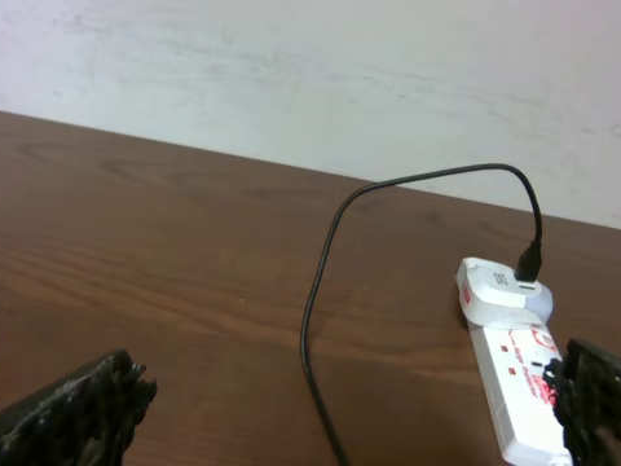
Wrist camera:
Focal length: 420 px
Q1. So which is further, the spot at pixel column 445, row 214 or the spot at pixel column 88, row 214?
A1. spot at pixel column 445, row 214

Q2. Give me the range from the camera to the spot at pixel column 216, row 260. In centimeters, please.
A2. 41.4

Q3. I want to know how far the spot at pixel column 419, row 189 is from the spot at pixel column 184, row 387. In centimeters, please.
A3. 45.1

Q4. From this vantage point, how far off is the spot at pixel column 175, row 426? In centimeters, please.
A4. 26.4

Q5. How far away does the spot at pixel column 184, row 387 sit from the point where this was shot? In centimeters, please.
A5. 28.9

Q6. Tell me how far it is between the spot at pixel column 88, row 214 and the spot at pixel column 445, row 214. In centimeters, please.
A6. 43.4

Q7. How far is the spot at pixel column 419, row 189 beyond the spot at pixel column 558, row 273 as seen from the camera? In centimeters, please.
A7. 14.9

